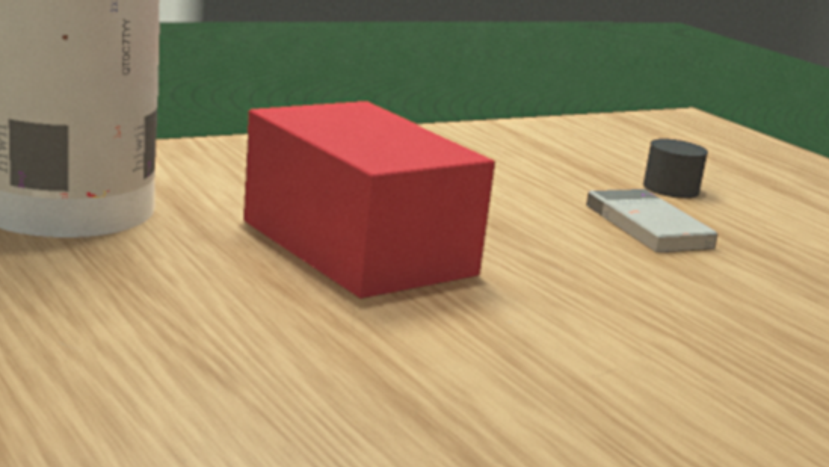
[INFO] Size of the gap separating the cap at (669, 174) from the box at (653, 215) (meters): 0.02
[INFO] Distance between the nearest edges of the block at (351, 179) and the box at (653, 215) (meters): 0.09
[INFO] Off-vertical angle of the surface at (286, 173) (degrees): 0
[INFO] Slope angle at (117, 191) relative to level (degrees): 89
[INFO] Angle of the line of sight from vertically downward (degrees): 70
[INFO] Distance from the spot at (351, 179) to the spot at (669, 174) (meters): 0.22
